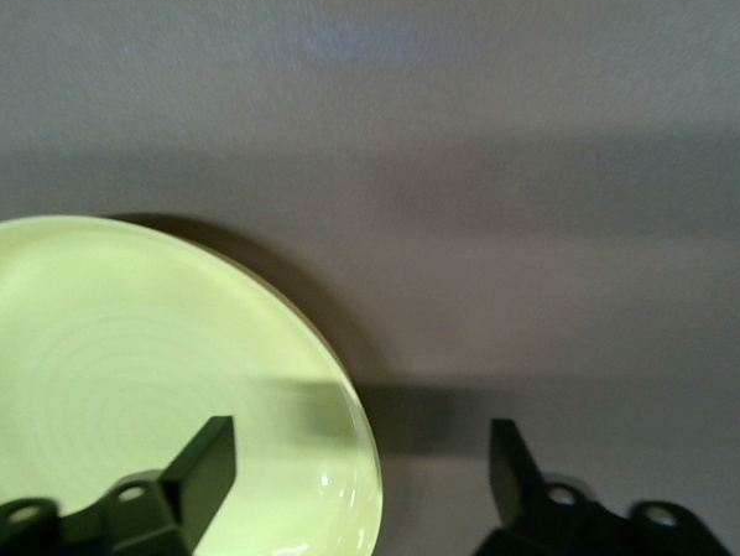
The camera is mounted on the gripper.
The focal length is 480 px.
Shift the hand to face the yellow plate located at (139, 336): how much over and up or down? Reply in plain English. Aligning the claw with the yellow plate in the gripper's frame takes 8.0 centimetres left and 3.3 centimetres up.
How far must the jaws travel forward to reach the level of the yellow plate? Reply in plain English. Along the gripper's pointing direction, the yellow plate lies ahead of the fingertips by 0.6 centimetres.
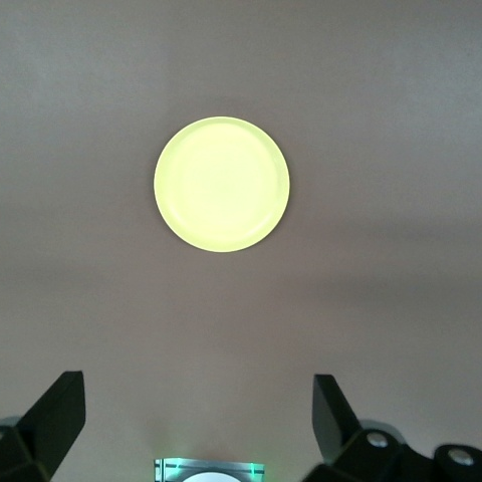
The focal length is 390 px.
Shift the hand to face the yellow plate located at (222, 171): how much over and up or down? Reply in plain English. Aligning the claw with the yellow plate in the gripper's frame takes 0.6 centimetres right and 11.4 centimetres up.
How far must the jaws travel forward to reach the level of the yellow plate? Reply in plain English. Along the gripper's pointing direction, the yellow plate lies ahead of the fingertips by 38.7 centimetres.
